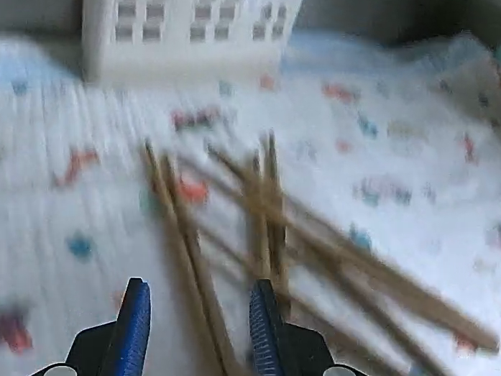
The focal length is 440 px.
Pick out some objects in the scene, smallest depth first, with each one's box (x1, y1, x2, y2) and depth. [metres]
- wooden chopstick: [180, 147, 499, 352]; 0.241 m
- wooden chopstick: [244, 155, 274, 279]; 0.250 m
- wooden chopstick: [263, 133, 289, 300]; 0.261 m

